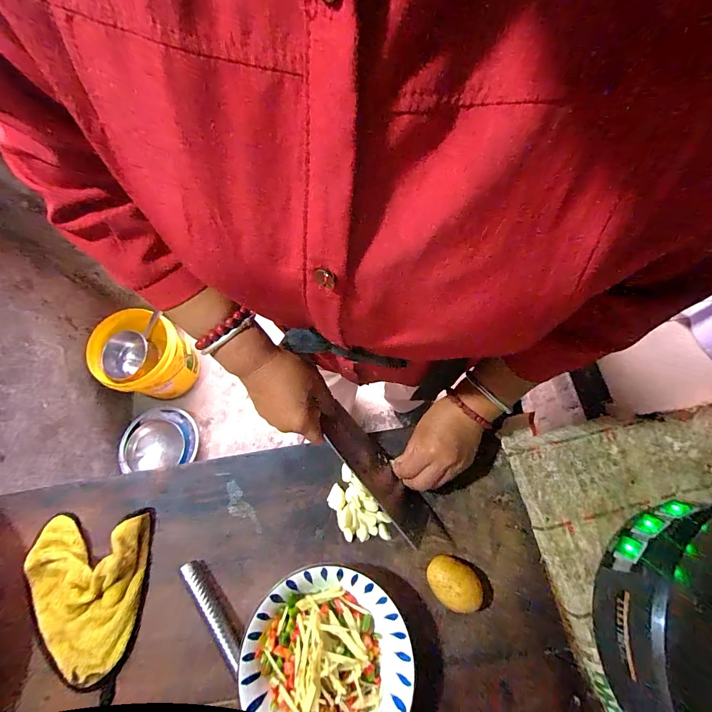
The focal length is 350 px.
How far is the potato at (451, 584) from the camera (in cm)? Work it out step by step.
Opposite edges: (454, 557), (455, 612)
Real span ≈ 6.5 cm
Span in the image = √((455 − 454)² + (612 − 557)²) = 55 px
Depth = focal length × real span ÷ span in the image = 350 × 6.5 ÷ 55 = 41.4 cm
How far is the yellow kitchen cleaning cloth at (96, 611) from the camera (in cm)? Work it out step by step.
Opposite edges: (120, 522), (99, 683)
Real span ≈ 19.3 cm
Span in the image = √((120 − 99)² + (683 − 522)²) = 162 px
Depth = focal length × real span ÷ span in the image = 350 × 19.3 ÷ 162 = 41.7 cm
